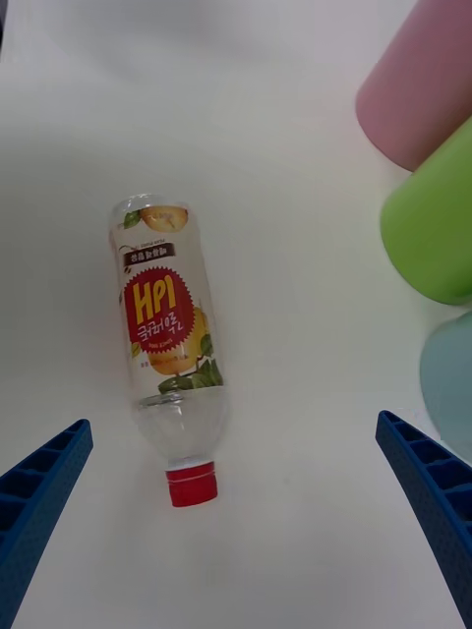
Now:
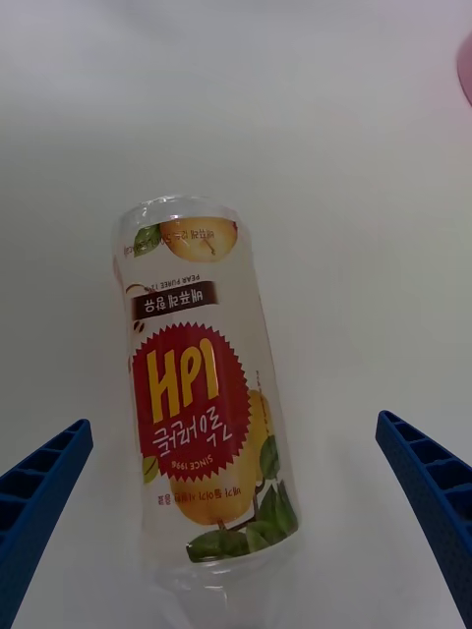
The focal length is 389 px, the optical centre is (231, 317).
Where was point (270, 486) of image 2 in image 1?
[207, 360]
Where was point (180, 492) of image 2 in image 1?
[153, 359]
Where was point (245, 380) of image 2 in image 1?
[191, 301]
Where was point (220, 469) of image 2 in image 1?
[177, 345]
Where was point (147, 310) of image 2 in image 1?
[133, 260]
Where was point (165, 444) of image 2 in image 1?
[145, 335]
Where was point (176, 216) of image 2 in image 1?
[149, 205]
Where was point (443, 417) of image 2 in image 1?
[333, 345]
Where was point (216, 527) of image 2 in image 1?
[174, 375]
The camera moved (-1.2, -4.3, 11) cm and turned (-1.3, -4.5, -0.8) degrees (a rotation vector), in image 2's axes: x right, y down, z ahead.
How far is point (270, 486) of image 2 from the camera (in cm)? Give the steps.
In image 1: (207, 360)
Lens distortion: small
Without the rotation = (207, 360) rotated by (1.3, 4.5, 0.8) degrees = (237, 351)
Parallax in y = 351 − 486 = -135 px
Pixels from centre = 351 − 317 = 34 px
Depth = (focal length × move down − pixels from centre × move ahead) / parallax = (389 × (-4.3) − 34 × 11) / (-135) = (-1672.7 − 374) / (-135) = -2046.7 / (-135) = 15.2 cm
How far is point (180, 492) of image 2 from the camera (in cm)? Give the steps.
In image 1: (153, 359)
Lens distortion: small
Without the rotation = (153, 359) rotated by (1.3, 4.5, 0.8) degrees = (184, 349)
Parallax in y = 349 − 492 = -143 px
Pixels from centre = 349 − 317 = 32 px
Depth = (focal length × move down − pixels from centre × move ahead) / parallax = (389 × (-4.3) − 32 × 11) / (-143) = (-1672.7 − 352) / (-143) = -2024.7 / (-143) = 14.2 cm
